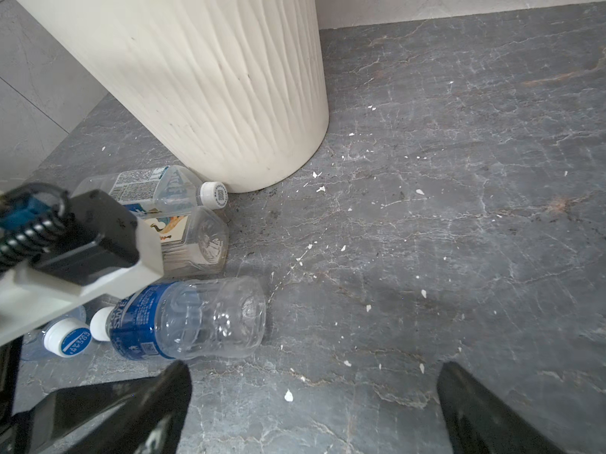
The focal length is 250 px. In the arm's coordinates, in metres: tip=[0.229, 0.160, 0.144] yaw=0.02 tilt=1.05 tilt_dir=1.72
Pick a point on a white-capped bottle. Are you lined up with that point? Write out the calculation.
White-capped bottle: at (163, 191)
Where the gripper would land, going straight down: (351, 385)
Error right in the picture ≈ -0.183 m
Error up in the picture ≈ 0.173 m
Picture right, in the arm's axes = (cos(yaw), sin(yaw)) = (cos(0.02), sin(0.02)) = (1.000, 0.020)
Picture up, in the arm's axes = (-sin(yaw), cos(yaw)) = (-0.020, 1.000)
Move = error right × picture right + error up × picture up = -0.183 × (1.000, 0.020) + 0.173 × (-0.020, 1.000) = (-0.186, 0.169) m
New position = tip + move = (0.229, 0.160) + (-0.186, 0.169) = (0.043, 0.329) m
Length of the move = √((-0.186)² + 0.169²) = 0.251 m
Lined up (within 0.02 m)? 0.251 ≥ 0.02, so no
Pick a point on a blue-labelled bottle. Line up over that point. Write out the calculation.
Blue-labelled bottle: at (173, 327)
Where the gripper would land, going straight down: (351, 385)
Error right in the picture ≈ -0.139 m
Error up in the picture ≈ 0.040 m
Picture right, in the arm's axes = (cos(yaw), sin(yaw)) = (cos(0.02), sin(0.02)) = (1.000, 0.020)
Picture up, in the arm's axes = (-sin(yaw), cos(yaw)) = (-0.020, 1.000)
Move = error right × picture right + error up × picture up = -0.139 × (1.000, 0.020) + 0.040 × (-0.020, 1.000) = (-0.140, 0.037) m
New position = tip + move = (0.229, 0.160) + (-0.140, 0.037) = (0.089, 0.197) m
Length of the move = √((-0.140)² + 0.037²) = 0.145 m
Lined up before moving (within 0.02 m)? 0.145 ≥ 0.02, so no
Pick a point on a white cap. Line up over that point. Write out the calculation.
White cap: at (67, 339)
Where the gripper would land, going straight down: (351, 385)
Error right in the picture ≈ -0.263 m
Error up in the picture ≈ 0.038 m
Picture right, in the arm's axes = (cos(yaw), sin(yaw)) = (cos(0.02), sin(0.02)) = (1.000, 0.020)
Picture up, in the arm's axes = (-sin(yaw), cos(yaw)) = (-0.020, 1.000)
Move = error right × picture right + error up × picture up = -0.263 × (1.000, 0.020) + 0.038 × (-0.020, 1.000) = (-0.264, 0.033) m
New position = tip + move = (0.229, 0.160) + (-0.264, 0.033) = (-0.035, 0.193) m
Length of the move = √((-0.264)² + 0.033²) = 0.266 m
Lined up before moving (within 0.02 m)? 0.266 ≥ 0.02, so no
